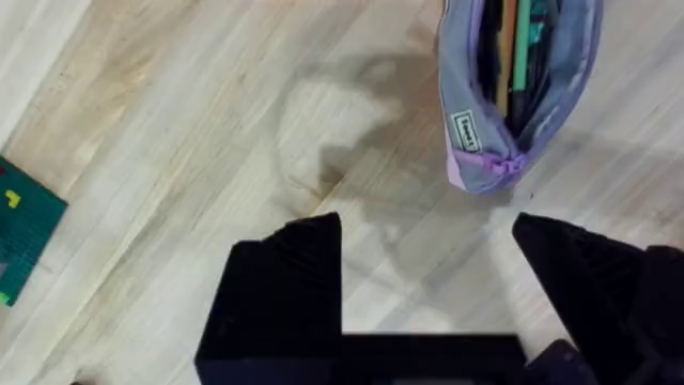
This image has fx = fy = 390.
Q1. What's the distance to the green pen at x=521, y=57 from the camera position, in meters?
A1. Its depth is about 0.336 m.

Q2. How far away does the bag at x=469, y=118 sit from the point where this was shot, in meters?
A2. Estimated at 0.329 m.

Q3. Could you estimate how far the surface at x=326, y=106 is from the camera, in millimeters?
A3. Depth: 398 mm.

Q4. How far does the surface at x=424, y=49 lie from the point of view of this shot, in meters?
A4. About 0.379 m.

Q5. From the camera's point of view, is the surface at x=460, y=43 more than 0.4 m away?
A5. no

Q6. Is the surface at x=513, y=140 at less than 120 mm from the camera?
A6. no

